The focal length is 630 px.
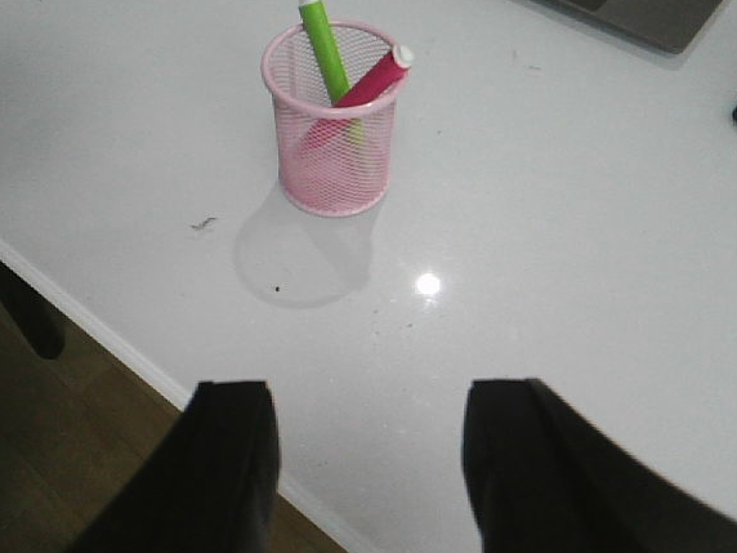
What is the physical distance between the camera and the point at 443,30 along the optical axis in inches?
22.47

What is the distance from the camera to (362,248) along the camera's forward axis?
0.435 metres

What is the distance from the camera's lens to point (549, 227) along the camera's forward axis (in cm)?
45.3

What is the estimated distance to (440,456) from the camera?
14.15 inches

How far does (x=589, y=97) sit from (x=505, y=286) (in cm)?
21.0

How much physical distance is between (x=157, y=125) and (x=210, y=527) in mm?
459

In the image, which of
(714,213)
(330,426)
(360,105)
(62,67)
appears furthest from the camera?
(62,67)

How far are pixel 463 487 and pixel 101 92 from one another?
0.406m

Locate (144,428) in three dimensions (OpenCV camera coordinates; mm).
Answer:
(-413, 280, 1177)

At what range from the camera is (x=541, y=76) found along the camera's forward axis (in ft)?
1.773

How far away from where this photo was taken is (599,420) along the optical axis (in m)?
0.376

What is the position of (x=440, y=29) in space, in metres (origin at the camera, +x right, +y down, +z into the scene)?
(0.065, -0.224, 0.572)

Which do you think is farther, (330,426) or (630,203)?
(630,203)

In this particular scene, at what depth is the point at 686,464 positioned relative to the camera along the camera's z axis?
0.365 metres

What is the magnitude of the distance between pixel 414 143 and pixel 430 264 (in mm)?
114

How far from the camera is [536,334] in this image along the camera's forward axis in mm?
405

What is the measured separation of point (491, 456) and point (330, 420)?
280 millimetres

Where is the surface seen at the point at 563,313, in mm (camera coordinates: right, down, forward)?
(126, 24, 414)

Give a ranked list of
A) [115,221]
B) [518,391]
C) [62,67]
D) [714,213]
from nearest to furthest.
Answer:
[518,391] → [115,221] → [714,213] → [62,67]

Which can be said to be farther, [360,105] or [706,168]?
[706,168]

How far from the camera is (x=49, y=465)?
1.133 metres

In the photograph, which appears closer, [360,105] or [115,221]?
[360,105]

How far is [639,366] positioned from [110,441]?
1.024 meters
